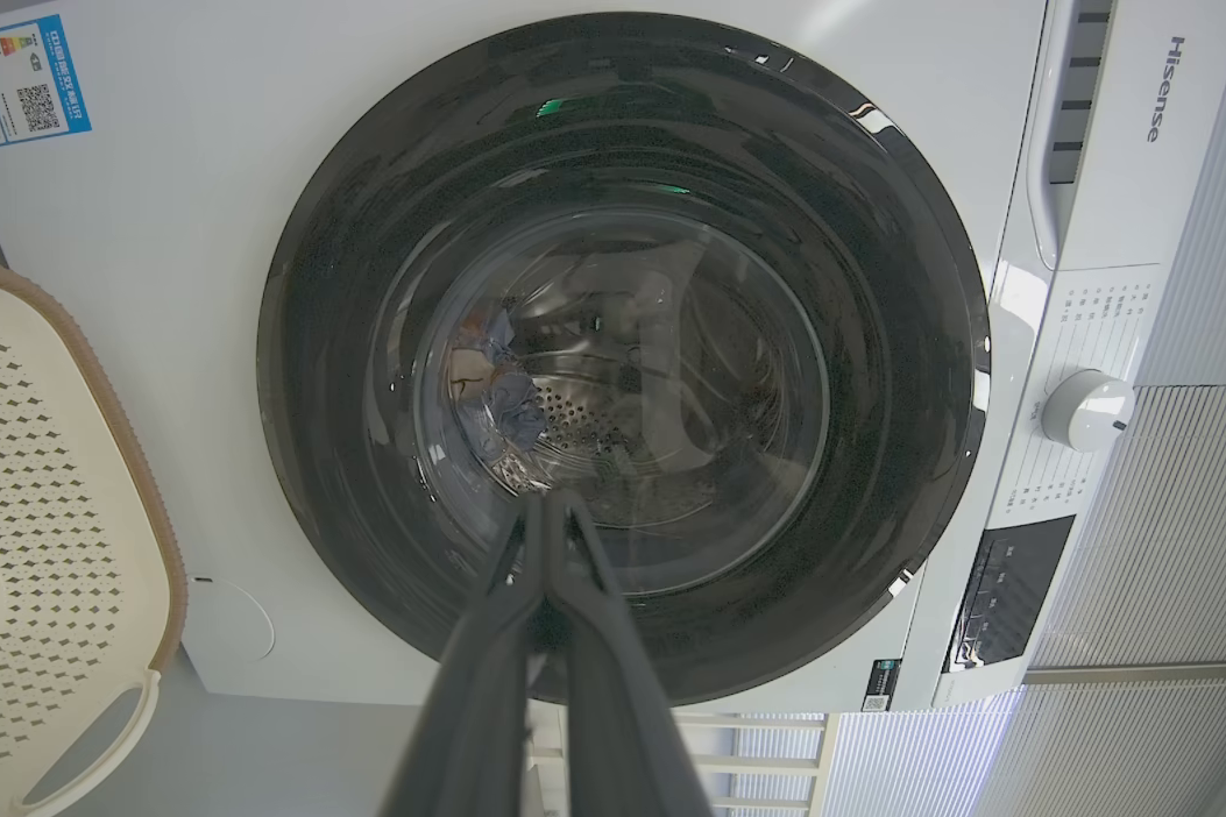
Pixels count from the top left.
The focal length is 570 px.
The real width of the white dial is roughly 5 centimeters.
